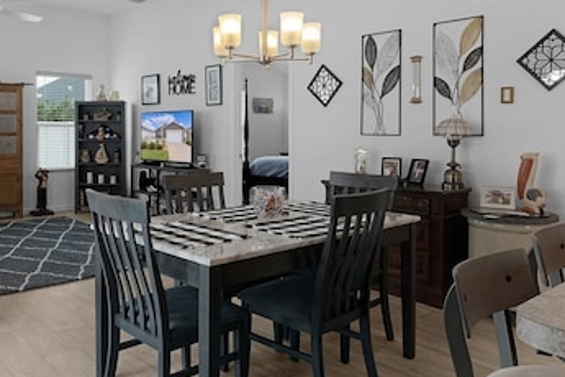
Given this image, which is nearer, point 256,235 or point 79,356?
point 256,235

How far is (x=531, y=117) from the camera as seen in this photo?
4.12 metres

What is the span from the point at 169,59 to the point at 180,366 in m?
4.97

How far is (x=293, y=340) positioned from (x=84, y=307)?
157 cm

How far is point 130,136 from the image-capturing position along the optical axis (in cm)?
780

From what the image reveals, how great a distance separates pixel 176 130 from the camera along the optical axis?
22.4 feet

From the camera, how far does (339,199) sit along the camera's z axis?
90.6 inches

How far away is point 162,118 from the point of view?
699cm

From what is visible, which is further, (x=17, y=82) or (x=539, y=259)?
(x=17, y=82)

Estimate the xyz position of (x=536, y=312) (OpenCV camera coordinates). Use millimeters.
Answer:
(429, 209, 1058)

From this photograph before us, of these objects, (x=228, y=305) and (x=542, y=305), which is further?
(x=228, y=305)

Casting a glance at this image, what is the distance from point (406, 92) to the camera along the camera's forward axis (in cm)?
473

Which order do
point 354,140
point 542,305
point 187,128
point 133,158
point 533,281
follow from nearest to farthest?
1. point 542,305
2. point 533,281
3. point 354,140
4. point 187,128
5. point 133,158

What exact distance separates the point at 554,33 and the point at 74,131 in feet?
20.0

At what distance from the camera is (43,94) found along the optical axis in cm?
750

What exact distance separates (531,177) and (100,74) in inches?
244

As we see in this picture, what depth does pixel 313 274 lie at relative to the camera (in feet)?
9.98

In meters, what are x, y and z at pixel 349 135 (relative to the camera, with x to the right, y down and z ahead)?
(0.58, -0.50, 5.12)

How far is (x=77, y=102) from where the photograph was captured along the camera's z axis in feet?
23.9

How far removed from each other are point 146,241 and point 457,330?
46.6 inches

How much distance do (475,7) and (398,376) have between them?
277 cm

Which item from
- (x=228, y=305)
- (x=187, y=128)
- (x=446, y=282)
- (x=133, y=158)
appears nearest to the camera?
(x=228, y=305)

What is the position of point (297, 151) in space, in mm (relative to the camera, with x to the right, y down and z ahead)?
(122, -376, 5526)
